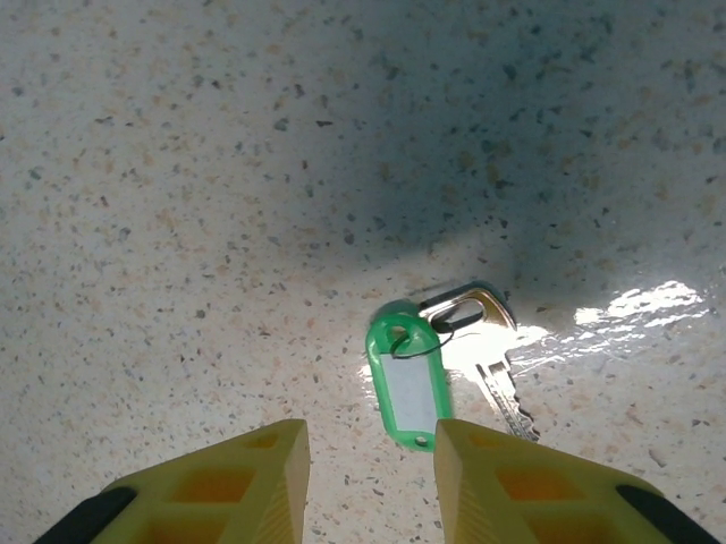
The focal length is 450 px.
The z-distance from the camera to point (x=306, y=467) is 3.6 in.
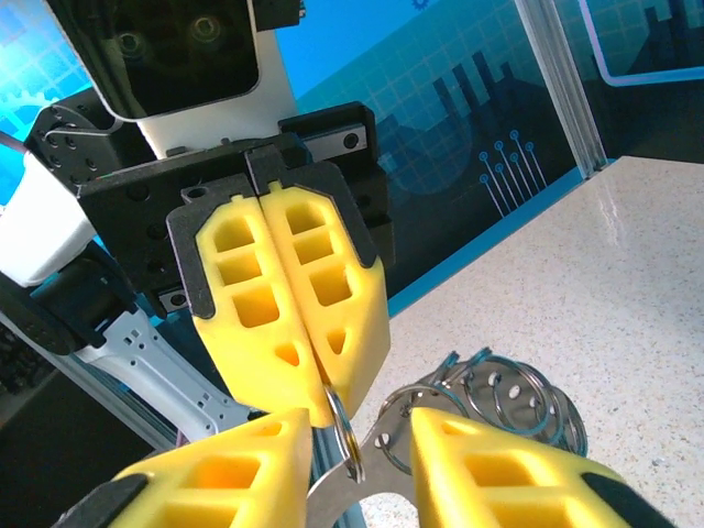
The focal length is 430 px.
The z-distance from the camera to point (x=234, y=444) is 2.9 in.
